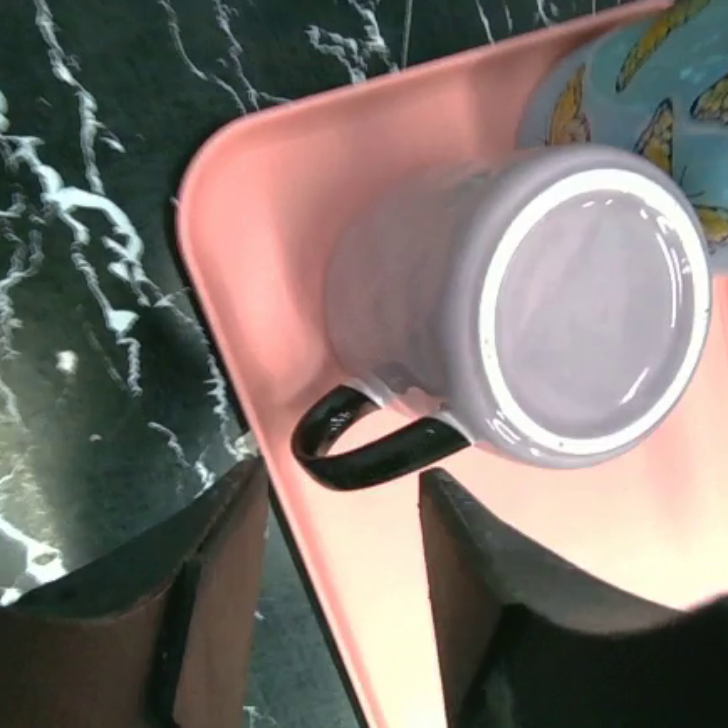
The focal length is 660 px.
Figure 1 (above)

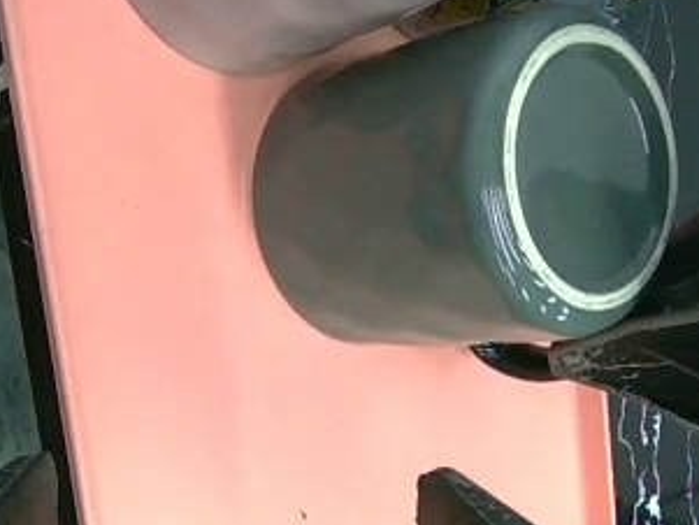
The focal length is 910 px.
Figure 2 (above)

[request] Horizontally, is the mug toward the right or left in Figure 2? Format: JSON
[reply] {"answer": "right"}
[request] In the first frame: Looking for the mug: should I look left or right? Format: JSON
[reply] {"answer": "right"}
